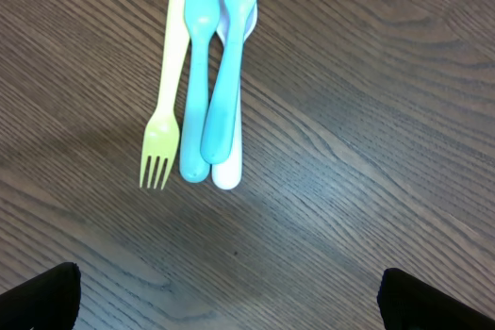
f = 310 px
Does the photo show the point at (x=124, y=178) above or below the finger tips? Above.
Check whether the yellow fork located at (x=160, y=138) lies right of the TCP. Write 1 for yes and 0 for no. 0
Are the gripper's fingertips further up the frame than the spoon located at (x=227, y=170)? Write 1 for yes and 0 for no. 0.
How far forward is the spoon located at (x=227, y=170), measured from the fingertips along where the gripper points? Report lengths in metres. 0.130 metres.
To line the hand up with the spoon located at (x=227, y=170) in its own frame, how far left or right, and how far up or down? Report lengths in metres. Left by 0.003 metres, then down by 0.025 metres.
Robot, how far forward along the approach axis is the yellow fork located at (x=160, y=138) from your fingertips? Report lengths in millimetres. 140 millimetres.
